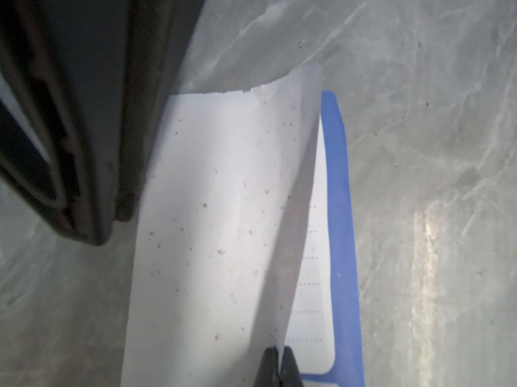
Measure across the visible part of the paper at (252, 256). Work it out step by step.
True size ≈ 7.5 cm
Endpoints: (136, 244), (321, 264)
Apparent size = √((321 − 136)² + (264 − 244)²) = 186 px
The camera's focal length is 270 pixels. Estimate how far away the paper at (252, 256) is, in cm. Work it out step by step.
Distance from the camera = focal length × true size / apparent size = 270 × 7.5 / 186 = 10.9 cm
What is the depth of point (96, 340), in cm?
10.3
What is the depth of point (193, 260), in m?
0.106
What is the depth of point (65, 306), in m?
0.106
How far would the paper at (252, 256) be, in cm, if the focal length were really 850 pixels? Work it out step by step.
Distance from the camera = focal length × true size / apparent size = 850 × 7.5 / 186 = 34.3 cm
